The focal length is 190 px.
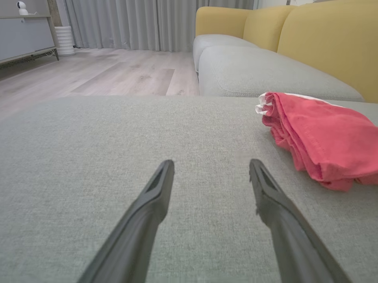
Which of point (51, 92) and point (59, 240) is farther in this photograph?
point (51, 92)

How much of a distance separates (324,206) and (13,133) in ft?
1.365

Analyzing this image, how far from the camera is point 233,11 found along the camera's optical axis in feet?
7.978

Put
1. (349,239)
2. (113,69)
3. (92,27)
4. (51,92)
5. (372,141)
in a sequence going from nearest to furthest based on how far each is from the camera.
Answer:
(349,239), (372,141), (51,92), (113,69), (92,27)

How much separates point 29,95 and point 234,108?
5.572ft

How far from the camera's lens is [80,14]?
3216mm

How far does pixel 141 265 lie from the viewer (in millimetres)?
64

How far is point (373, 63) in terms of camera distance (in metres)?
0.631

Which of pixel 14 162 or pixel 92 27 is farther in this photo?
pixel 92 27

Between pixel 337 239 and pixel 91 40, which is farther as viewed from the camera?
pixel 91 40

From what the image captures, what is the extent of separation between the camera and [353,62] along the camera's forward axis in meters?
0.724

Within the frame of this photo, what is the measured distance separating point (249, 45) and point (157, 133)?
155.1 centimetres

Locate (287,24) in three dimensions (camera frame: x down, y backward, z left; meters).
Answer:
(-0.845, -1.329, -0.702)

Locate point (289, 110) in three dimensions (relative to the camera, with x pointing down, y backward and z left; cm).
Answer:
(-3.6, -21.3, -11.7)

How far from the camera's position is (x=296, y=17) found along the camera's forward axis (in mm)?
1208

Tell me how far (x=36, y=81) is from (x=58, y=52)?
1.218 m

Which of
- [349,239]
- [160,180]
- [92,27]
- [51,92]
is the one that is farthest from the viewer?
[92,27]

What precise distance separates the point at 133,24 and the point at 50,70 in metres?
1.726

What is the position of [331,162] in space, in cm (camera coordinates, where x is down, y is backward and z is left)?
(1.9, -16.0, -13.0)

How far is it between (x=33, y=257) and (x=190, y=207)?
12.3 cm

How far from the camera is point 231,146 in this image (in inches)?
9.73

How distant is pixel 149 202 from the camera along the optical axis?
0.253ft

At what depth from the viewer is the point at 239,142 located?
0.830 feet
